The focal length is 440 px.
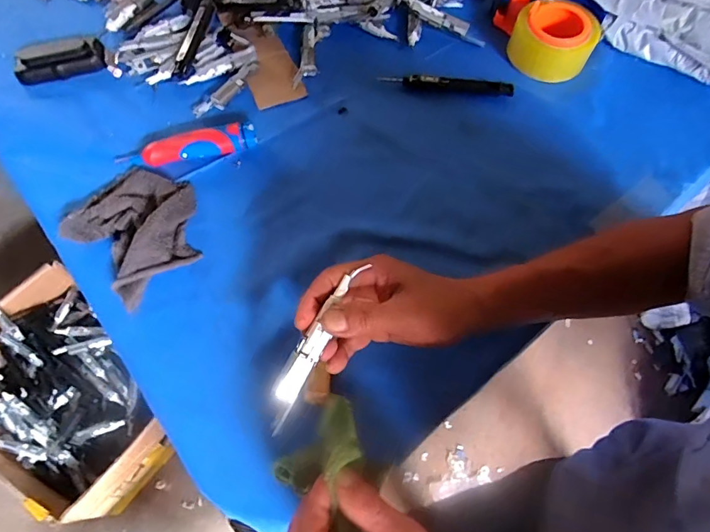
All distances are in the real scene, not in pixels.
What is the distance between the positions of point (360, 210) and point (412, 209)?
5.8 centimetres

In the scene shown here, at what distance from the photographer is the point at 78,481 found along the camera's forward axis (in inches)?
32.63

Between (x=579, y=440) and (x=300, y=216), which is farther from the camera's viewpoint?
(x=579, y=440)

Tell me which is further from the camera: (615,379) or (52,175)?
(615,379)

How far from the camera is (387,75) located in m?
0.57

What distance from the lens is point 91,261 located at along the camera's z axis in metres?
0.45

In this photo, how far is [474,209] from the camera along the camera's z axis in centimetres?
48.3

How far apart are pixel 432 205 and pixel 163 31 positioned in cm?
44.2

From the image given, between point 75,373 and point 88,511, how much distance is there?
257mm

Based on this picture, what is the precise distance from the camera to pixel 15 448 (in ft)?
2.69

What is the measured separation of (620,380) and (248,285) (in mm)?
966

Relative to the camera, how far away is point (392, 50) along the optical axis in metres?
0.59

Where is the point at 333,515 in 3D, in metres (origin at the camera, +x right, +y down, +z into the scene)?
(-0.014, 0.168, 0.295)

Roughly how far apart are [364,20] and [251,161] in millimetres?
257

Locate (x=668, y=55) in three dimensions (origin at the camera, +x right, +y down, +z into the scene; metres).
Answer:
(0.412, -0.276, 0.574)

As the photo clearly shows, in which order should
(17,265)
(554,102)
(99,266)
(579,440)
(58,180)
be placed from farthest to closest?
(17,265) > (579,440) > (554,102) > (58,180) > (99,266)

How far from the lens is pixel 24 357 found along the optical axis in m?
0.89

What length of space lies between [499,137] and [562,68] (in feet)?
0.46

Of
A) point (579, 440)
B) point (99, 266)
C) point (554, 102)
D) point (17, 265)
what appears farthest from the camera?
point (17, 265)

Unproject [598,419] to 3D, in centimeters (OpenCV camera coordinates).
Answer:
(55.2, 34.7, 99.0)

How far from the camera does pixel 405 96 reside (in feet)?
1.81

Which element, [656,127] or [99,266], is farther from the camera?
[656,127]

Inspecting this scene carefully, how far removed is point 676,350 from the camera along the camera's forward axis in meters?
1.02
